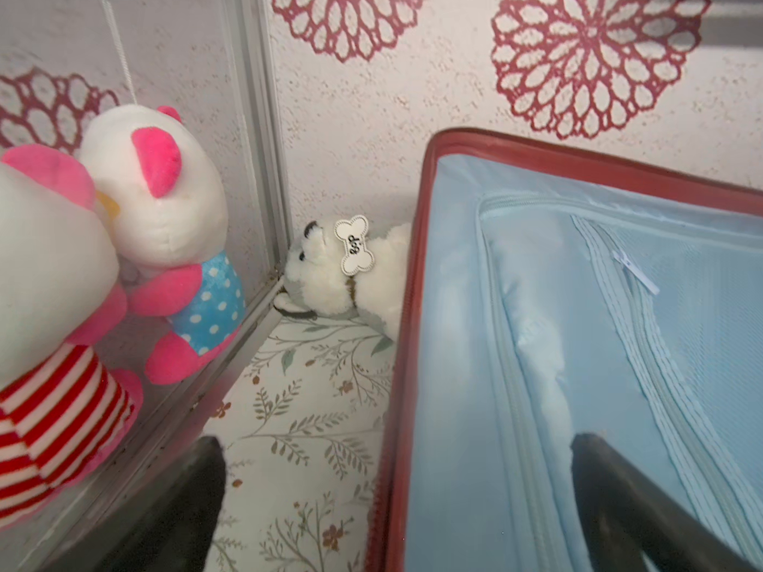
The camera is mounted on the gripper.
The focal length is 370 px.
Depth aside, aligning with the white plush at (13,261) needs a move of 172 mm to the left and 11 mm up.
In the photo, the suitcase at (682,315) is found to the right of the gripper.
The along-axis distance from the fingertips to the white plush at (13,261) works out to 77 mm.
